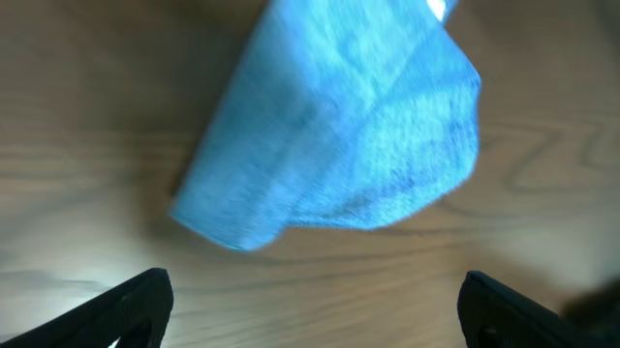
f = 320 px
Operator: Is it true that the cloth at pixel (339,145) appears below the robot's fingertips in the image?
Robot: No.
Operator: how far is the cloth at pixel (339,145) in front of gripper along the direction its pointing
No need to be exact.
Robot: The cloth at pixel (339,145): 14 centimetres.
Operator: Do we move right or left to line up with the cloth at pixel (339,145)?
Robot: right
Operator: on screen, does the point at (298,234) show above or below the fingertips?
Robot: In the picture, the point at (298,234) is above the fingertips.
